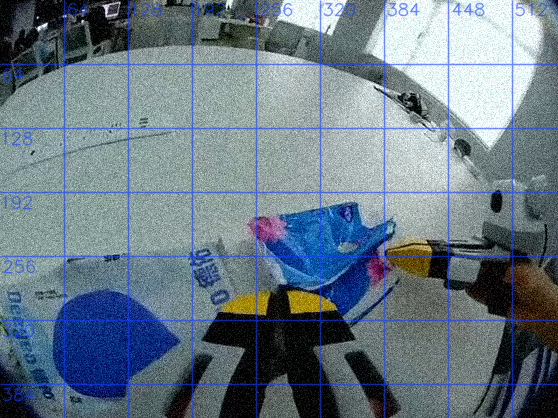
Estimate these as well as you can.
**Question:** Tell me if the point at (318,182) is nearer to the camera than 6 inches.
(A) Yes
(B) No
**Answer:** (B)

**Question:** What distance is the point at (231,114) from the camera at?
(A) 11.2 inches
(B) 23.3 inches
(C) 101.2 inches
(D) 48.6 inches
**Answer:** (A)

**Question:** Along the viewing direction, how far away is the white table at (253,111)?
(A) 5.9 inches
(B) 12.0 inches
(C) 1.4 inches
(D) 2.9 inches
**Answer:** (B)

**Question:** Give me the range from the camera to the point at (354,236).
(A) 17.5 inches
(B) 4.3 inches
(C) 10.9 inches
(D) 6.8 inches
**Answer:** (D)

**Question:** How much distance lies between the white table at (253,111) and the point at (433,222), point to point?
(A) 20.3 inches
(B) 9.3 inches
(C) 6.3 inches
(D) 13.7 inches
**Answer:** (D)

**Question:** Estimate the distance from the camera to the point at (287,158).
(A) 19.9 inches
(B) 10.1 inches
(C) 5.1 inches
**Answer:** (B)

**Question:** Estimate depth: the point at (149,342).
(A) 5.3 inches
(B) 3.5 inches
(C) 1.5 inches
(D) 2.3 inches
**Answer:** (B)

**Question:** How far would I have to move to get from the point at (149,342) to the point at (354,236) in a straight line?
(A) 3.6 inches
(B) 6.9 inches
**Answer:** (B)

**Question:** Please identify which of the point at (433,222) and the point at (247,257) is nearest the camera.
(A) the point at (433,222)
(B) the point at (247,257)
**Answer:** (B)

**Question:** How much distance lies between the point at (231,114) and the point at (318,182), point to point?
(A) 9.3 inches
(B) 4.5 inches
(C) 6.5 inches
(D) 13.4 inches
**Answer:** (C)

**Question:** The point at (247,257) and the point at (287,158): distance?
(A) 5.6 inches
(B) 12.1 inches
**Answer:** (A)

